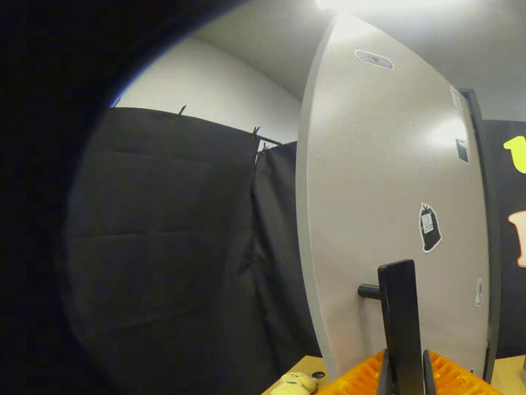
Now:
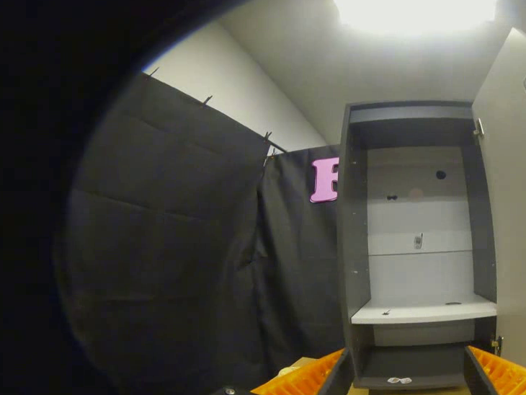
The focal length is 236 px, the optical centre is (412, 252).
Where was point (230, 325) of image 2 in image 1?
[238, 327]
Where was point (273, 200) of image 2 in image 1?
[265, 199]
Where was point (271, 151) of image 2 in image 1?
[262, 145]
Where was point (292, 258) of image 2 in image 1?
[289, 258]
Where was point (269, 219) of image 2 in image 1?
[263, 220]
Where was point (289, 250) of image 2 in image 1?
[285, 250]
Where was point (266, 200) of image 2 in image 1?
[258, 201]
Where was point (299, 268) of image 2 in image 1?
[296, 267]
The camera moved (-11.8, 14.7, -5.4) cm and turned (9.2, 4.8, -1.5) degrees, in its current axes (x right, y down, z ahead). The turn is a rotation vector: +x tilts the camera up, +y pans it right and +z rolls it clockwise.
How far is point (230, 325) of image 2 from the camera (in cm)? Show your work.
Match in image 1: (238, 327)
Lens distortion: too large to triangulate
Depth by eye ≈ 75.8 cm
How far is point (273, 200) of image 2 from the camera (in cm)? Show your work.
Match in image 1: (265, 199)
Lens distortion: too large to triangulate
Depth by eye ≈ 109.2 cm
